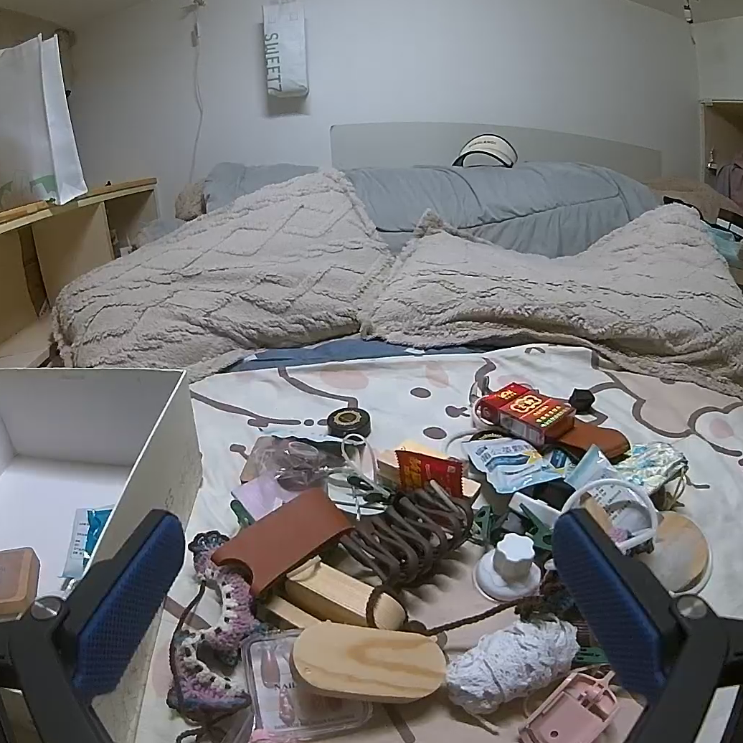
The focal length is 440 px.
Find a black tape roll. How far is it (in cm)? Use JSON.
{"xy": [351, 423], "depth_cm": 48.2}
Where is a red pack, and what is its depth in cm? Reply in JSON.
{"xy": [526, 412], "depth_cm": 41.9}
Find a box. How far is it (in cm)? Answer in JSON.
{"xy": [32, 440], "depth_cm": 39.5}
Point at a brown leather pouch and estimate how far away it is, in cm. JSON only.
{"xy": [290, 541], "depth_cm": 30.1}
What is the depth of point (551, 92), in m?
1.060
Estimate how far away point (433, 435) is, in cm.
46.9
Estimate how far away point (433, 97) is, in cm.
108.2
